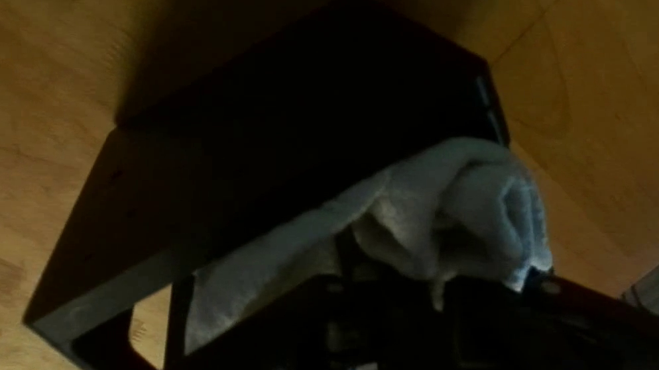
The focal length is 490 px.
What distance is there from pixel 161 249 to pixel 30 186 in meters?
0.157

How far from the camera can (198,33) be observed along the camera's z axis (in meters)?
0.225

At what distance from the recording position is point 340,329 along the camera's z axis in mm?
120

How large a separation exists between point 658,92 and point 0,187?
1.209 ft

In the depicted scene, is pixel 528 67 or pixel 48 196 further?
pixel 528 67

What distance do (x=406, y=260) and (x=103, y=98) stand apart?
172mm

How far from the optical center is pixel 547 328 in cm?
9.9

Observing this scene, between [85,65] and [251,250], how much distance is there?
149 millimetres

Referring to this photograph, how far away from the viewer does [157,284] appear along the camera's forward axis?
0.431 feet

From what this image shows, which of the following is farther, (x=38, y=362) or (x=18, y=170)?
(x=38, y=362)

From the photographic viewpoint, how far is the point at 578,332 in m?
0.115

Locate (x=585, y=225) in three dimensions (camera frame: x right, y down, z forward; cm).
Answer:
(17.4, 2.8, 33.5)

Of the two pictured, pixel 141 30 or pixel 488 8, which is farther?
pixel 488 8

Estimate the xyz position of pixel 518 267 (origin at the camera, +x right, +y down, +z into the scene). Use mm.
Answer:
(48, 21, 123)

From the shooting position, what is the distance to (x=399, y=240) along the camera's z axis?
130 mm

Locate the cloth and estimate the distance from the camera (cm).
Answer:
[414,212], 12.7 cm

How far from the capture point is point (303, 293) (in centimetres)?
11.7

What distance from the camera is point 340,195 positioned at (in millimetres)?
129
